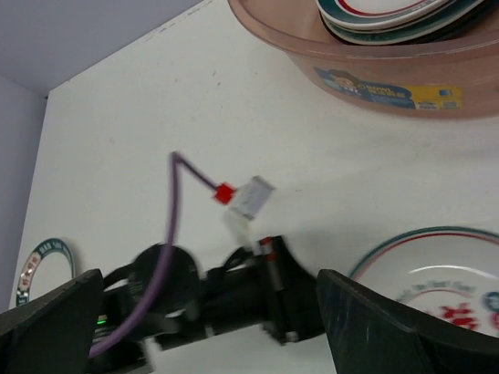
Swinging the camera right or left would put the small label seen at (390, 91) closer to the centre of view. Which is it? right
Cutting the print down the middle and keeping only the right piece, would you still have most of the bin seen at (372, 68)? yes
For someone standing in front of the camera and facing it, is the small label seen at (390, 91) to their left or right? left
